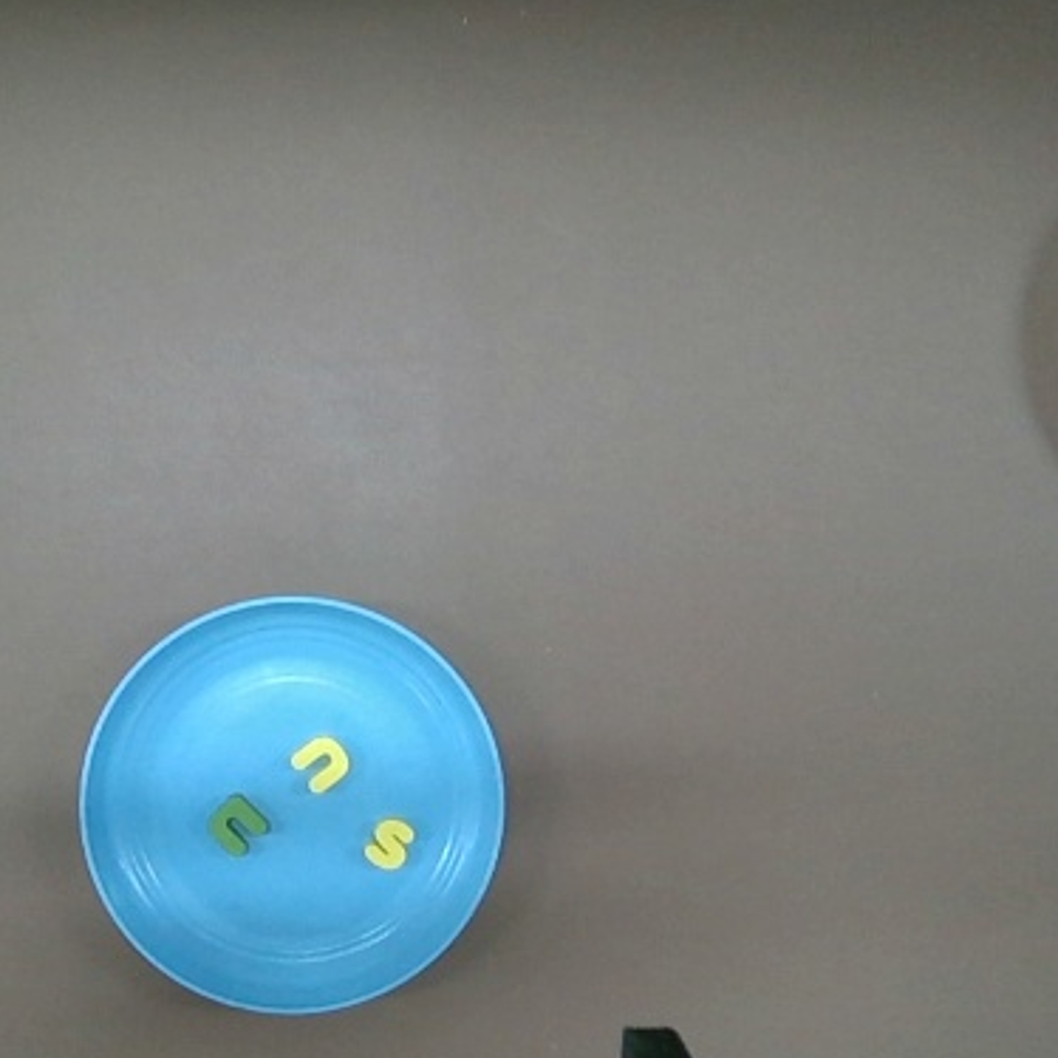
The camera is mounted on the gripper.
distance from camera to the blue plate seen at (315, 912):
53.1 centimeters.
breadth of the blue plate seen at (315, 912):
19.6 centimeters.
